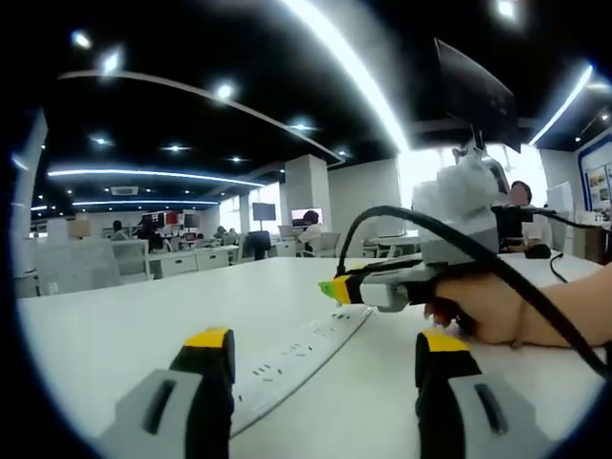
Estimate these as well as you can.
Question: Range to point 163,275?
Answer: 145.2 centimetres.

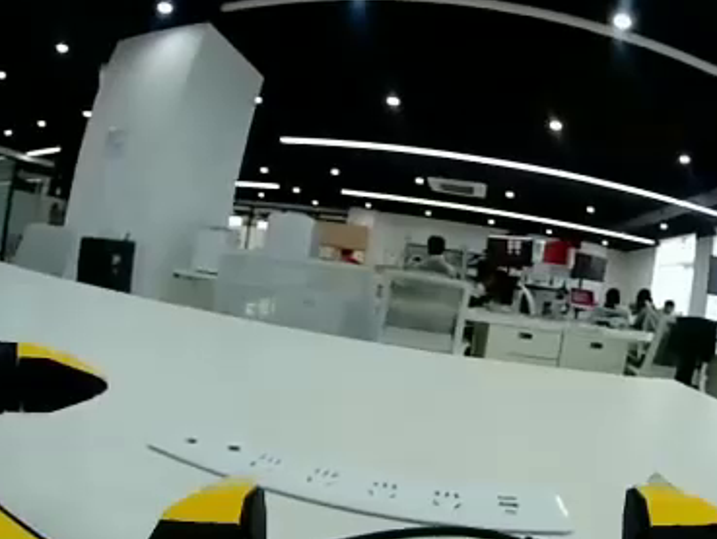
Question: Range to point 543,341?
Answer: 200.5 centimetres.

